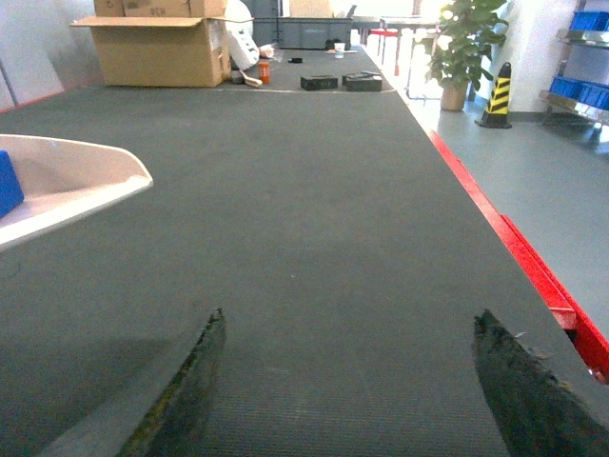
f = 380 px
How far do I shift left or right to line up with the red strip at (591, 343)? right by 0.272 meters
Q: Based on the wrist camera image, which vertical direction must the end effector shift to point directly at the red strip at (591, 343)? down
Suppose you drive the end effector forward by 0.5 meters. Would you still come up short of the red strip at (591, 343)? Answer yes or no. no
